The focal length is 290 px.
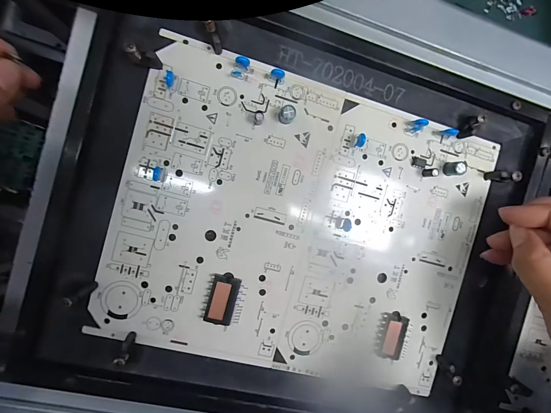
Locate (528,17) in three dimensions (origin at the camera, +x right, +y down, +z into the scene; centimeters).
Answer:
(19.5, -14.5, 22.2)

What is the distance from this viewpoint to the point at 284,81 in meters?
0.200

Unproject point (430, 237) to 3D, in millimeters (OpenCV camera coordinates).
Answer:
(119, 24, 223)

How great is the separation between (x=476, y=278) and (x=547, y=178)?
96 millimetres

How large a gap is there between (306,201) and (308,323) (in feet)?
0.297

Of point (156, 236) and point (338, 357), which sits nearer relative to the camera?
point (156, 236)

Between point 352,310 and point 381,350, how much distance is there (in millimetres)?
38

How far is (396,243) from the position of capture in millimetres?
219

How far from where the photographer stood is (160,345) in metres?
0.199

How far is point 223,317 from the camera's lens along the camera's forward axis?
0.199m

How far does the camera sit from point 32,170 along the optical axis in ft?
1.767

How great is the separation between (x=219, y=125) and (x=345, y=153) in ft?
0.299

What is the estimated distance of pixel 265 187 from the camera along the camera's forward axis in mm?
203

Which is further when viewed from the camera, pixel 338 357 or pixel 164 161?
pixel 338 357

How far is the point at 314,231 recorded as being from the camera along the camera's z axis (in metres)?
0.211

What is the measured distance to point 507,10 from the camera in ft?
0.722

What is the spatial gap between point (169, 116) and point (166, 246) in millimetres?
87

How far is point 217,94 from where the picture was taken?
19.5 centimetres

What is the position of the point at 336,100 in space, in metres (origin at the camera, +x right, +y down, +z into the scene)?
(0.043, -0.076, 0.206)

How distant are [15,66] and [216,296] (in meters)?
0.171
